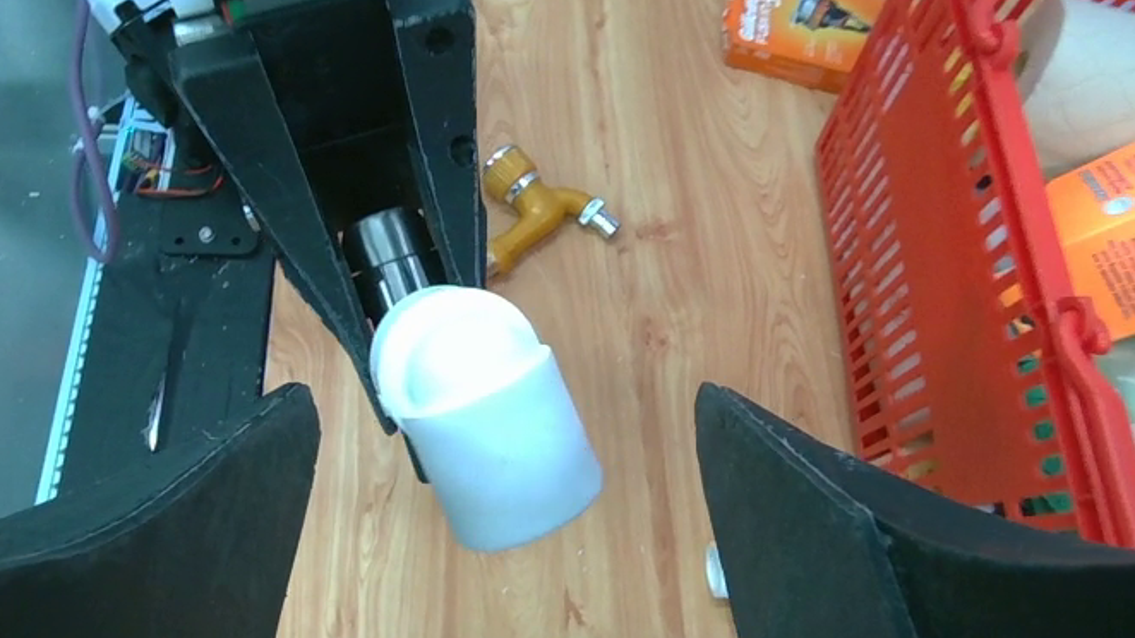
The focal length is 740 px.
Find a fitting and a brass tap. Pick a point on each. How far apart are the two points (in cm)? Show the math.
Fitting: pixel (487, 417), depth ~ 13.8 cm
Brass tap: pixel (537, 204), depth ~ 54.0 cm
Difference in the image plane ~ 10.5 cm
Depth difference = 54.0 - 13.8 = 40.2 cm
Total distance = sqrt(difference in the image plane**2 + depth difference**2) = sqrt(10.5**2 + 40.2**2) = 41.5 cm
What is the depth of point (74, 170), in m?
0.542
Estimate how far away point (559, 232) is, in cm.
56.0
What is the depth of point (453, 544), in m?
0.468
